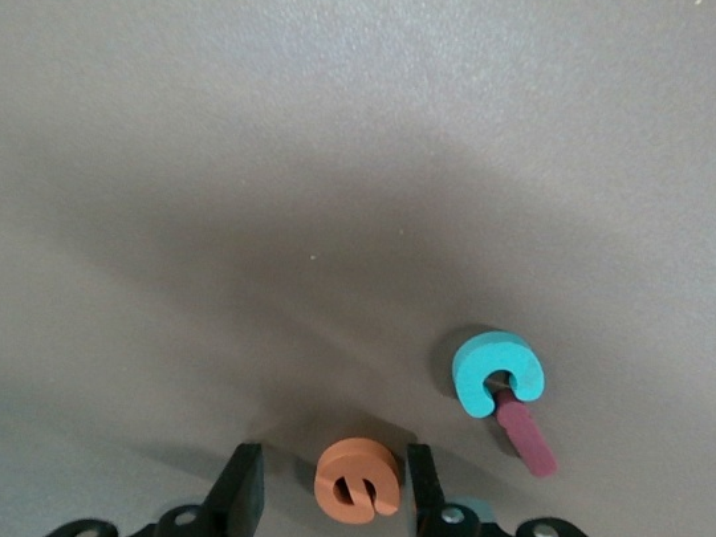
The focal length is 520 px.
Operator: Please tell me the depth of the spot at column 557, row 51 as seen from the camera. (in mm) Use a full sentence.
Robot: Along the camera's viewing axis, the spot at column 557, row 51 is 124 mm out.
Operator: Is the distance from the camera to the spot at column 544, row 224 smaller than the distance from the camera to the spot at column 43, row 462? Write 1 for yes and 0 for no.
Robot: 1
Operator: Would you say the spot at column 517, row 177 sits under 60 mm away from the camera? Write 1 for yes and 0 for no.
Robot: 0
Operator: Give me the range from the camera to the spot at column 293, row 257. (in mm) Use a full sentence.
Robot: From the look of it, the spot at column 293, row 257 is 138 mm from the camera.
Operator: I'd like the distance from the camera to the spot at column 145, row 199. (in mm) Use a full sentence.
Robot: The range from the camera to the spot at column 145, row 199 is 135 mm.
